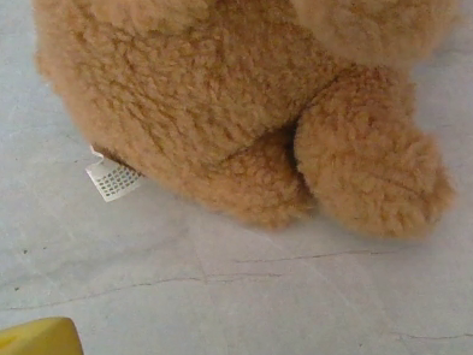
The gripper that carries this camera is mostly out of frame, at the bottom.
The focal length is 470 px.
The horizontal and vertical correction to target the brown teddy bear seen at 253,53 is 19 millimetres left and 37 millimetres up.
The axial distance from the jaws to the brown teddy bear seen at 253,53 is 83 millimetres.
